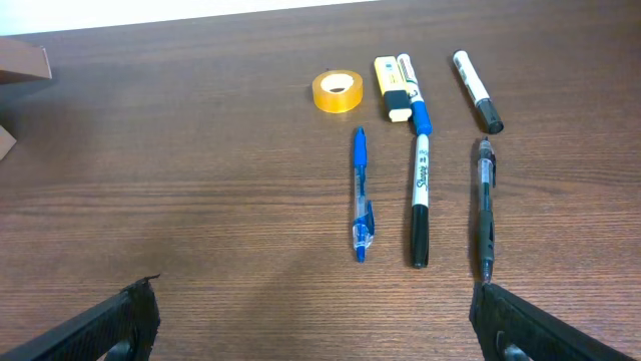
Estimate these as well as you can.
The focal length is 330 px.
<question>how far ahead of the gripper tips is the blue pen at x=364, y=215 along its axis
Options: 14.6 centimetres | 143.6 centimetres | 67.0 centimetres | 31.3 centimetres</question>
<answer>14.6 centimetres</answer>
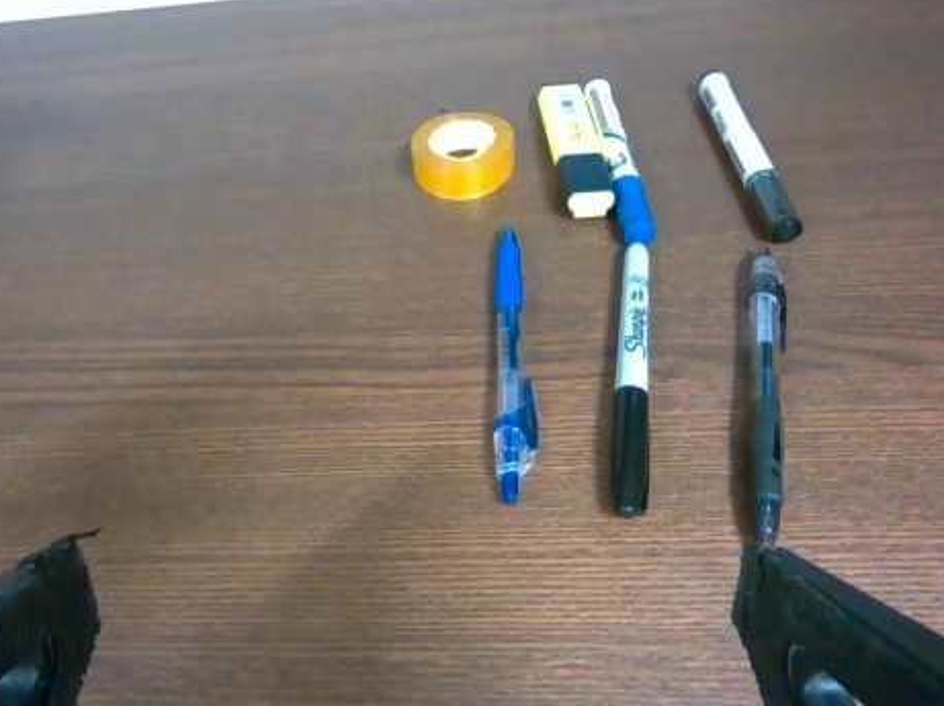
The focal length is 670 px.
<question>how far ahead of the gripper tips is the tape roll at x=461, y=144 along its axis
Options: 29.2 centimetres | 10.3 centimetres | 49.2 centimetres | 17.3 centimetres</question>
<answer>29.2 centimetres</answer>
